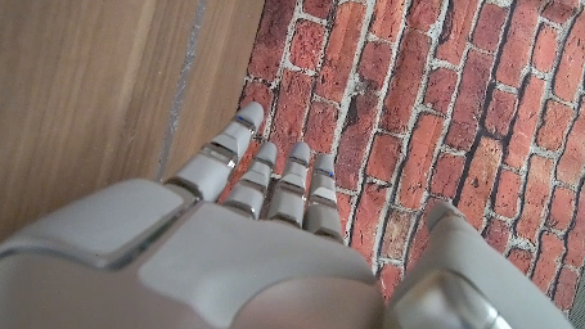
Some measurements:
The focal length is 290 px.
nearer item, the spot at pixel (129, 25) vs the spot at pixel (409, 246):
spot at pixel (129, 25)
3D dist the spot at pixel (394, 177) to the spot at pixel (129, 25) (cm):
51
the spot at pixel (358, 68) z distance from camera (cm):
54
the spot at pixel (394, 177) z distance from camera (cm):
57
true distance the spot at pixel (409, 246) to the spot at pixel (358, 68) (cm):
36
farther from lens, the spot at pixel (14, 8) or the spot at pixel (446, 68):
spot at pixel (446, 68)
